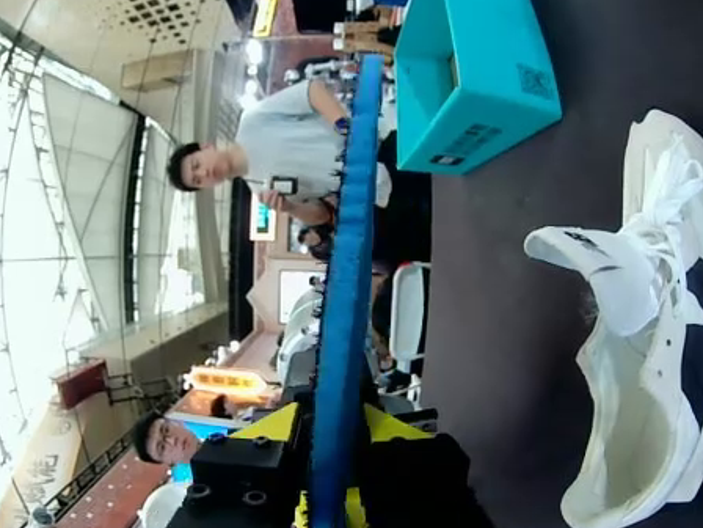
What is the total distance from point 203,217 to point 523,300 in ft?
23.89

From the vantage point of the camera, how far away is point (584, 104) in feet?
0.88

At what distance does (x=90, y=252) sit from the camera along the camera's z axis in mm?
4403

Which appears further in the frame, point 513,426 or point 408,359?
point 408,359

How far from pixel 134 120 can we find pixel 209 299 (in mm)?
4413

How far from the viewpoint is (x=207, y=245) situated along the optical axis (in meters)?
6.88

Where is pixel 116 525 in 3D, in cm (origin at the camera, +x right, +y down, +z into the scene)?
(-208.4, 233.0, 167.2)

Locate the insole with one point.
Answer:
(344, 291)

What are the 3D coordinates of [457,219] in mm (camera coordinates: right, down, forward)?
(235, -101, 704)

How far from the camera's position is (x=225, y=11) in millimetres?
4534

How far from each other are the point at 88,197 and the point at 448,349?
19.959 feet

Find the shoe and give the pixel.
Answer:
(662, 321)

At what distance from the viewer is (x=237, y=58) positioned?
5199 millimetres

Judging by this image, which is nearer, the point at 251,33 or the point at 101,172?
the point at 101,172

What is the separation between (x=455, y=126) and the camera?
401mm

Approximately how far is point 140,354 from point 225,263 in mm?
2932

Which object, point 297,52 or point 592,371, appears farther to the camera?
point 297,52

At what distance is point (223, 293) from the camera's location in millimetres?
7334

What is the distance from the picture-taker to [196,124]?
550.3 cm
